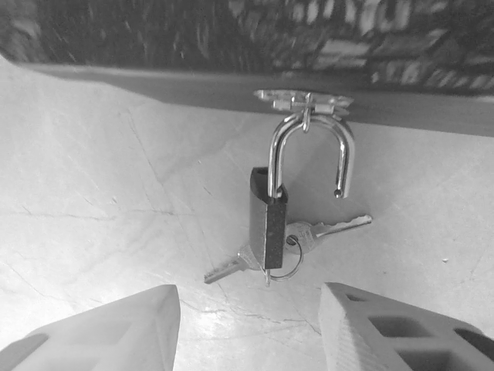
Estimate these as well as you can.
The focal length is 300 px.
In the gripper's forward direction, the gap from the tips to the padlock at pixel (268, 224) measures 0.021 meters.
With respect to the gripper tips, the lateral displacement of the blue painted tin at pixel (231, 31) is 0.004 meters left.
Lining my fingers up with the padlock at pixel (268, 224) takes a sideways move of 0.007 meters right.
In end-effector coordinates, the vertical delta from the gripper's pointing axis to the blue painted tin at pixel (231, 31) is 0.074 meters up.
